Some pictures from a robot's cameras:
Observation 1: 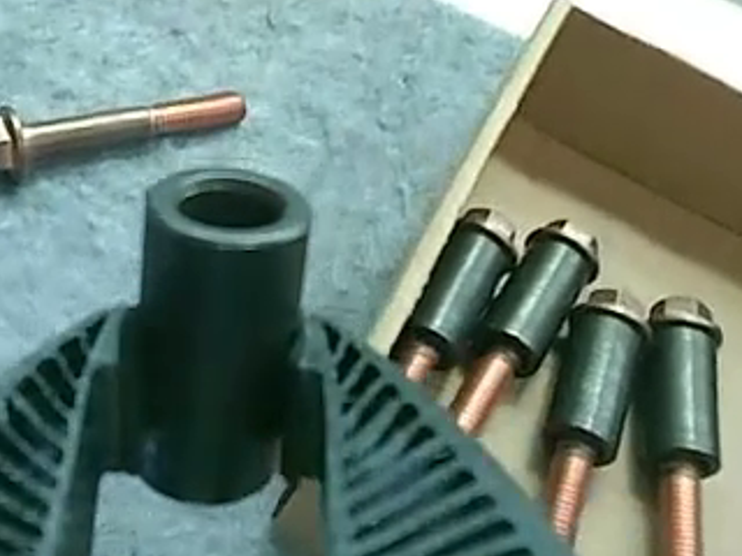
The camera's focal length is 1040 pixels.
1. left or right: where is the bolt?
Left.
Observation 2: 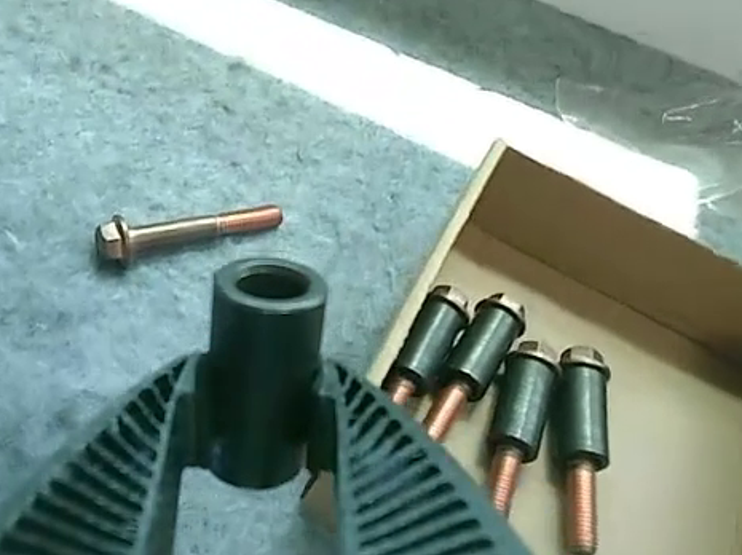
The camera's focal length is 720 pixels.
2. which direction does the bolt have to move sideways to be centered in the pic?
Right.
